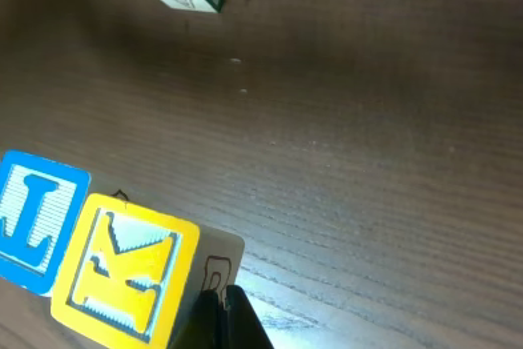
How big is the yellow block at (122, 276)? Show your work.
Actual size ≈ 2.8 cm
Edge pixels: (101, 343), (144, 208)
Size in pixels = √((144 − 101)² + (343 − 208)²) = 142 px
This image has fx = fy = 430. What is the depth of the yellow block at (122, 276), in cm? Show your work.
Distance = focal length × actual size ÷ size in pixels = 430 × 2.8 ÷ 142 = 8.5 cm
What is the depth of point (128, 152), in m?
0.257
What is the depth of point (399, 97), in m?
0.207
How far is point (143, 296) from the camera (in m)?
0.085
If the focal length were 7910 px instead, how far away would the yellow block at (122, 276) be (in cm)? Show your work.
Distance = focal length × actual size ÷ size in pixels = 7910 × 2.8 ÷ 142 = 156.0 cm
